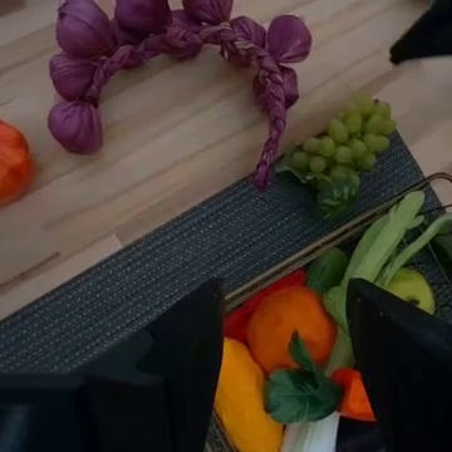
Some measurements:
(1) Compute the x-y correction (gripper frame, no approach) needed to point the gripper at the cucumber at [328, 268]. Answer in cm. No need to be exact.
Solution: You'd move 6 centimetres to the right and 12 centimetres down.
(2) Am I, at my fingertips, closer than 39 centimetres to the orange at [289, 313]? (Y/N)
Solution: Y
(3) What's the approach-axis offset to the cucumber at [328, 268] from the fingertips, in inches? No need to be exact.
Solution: Around 11 inches forward.
